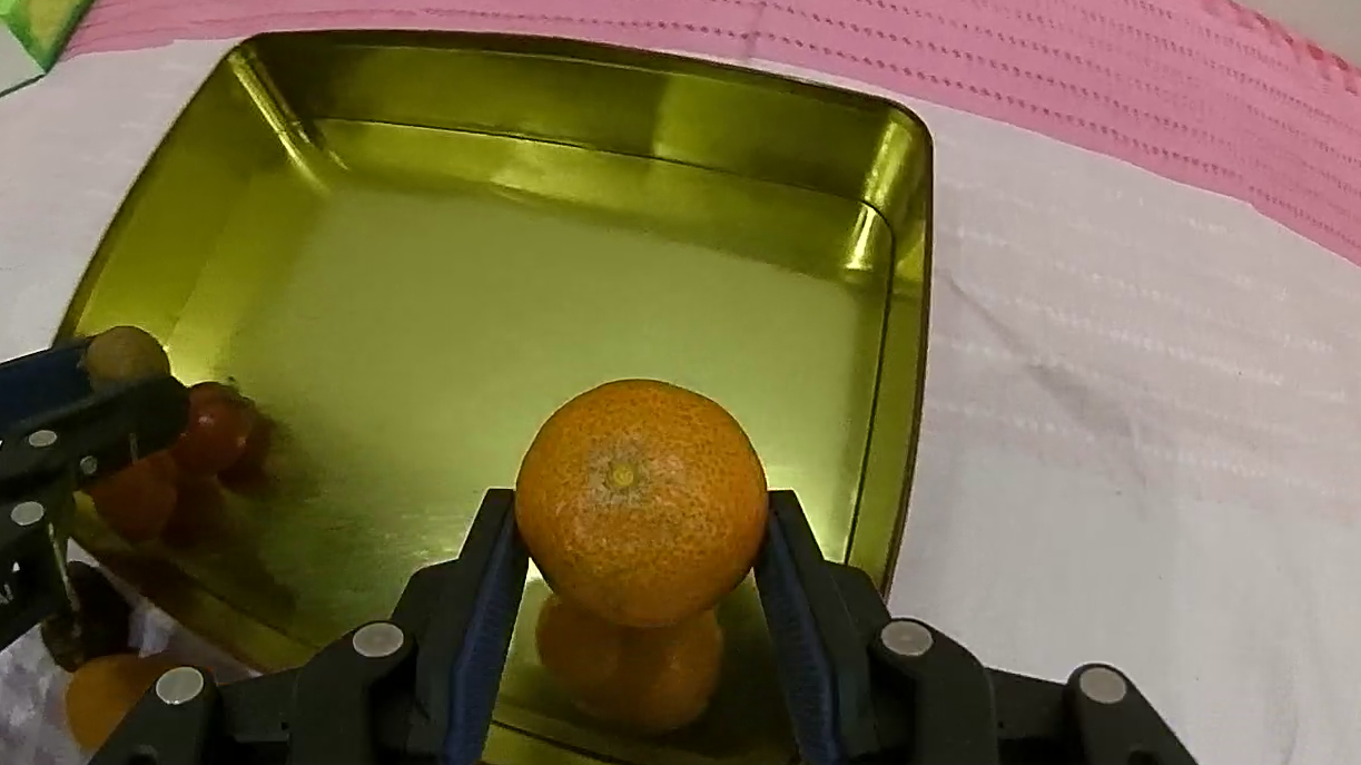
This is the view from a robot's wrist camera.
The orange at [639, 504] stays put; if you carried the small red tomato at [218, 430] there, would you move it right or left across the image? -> right
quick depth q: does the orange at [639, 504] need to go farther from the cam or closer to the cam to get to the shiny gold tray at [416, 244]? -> farther
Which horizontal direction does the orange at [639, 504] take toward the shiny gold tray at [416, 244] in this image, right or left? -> left
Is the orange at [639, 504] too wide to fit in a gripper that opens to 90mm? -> no
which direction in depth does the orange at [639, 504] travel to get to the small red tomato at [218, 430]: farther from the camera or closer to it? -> farther
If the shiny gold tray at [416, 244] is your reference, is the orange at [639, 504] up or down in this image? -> down
